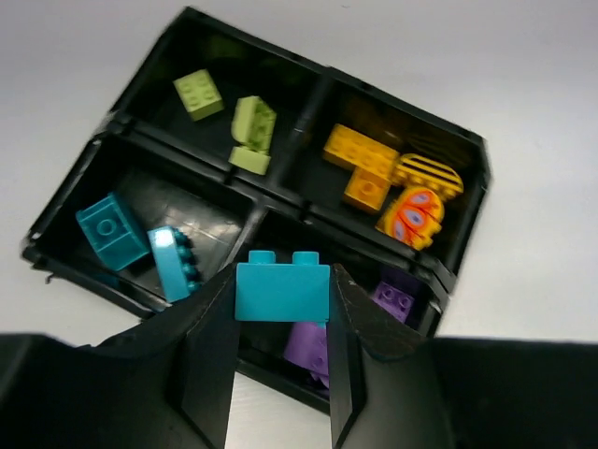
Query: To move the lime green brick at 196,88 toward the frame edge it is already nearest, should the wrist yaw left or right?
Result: right
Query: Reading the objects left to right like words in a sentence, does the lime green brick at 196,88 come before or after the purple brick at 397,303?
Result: before
